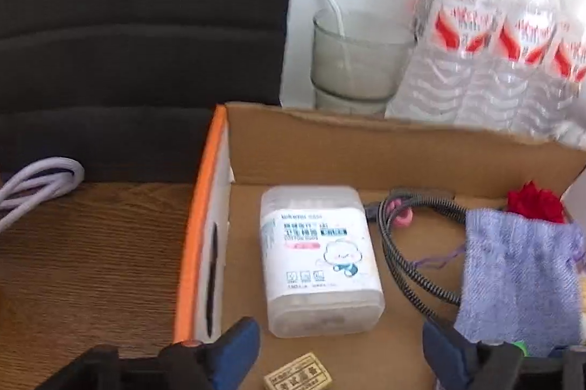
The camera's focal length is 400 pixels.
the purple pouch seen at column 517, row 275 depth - 24.2 centimeters
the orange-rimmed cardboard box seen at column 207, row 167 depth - 21.0 centimeters
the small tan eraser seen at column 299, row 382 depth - 20.1 centimeters
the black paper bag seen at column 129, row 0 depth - 19.4 centimeters
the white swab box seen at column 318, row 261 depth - 21.8 centimeters
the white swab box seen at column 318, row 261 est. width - 6.3 centimeters
